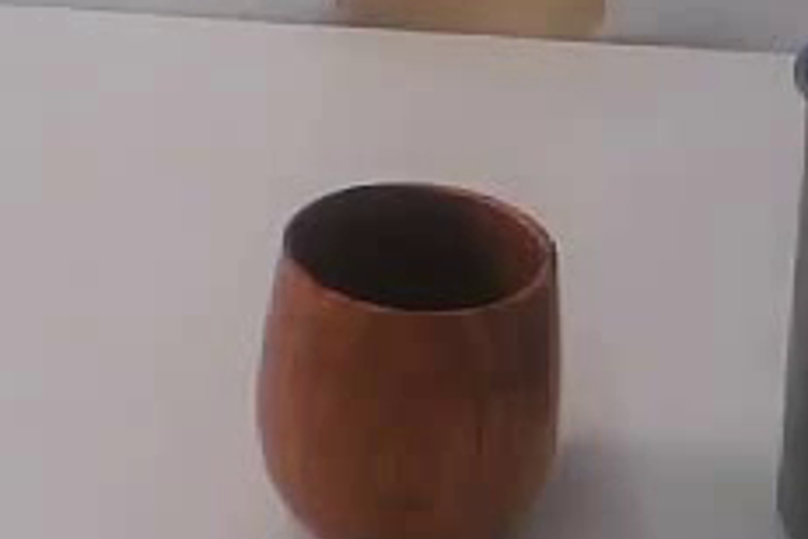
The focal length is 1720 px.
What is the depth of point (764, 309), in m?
0.529
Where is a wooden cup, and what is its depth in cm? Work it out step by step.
Location: (410, 365)
Edge pixels: (262, 355), (558, 381)
Span in pixels = sqrt((558 - 262)^2 + (381 - 355)^2) = 297 px
Actual span ≈ 6.9 cm
Depth = focal length * actual span / span in pixels = 1720 * 6.9 / 297 = 40.0 cm
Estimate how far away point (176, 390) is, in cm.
47.6
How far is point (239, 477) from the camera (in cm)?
44.1
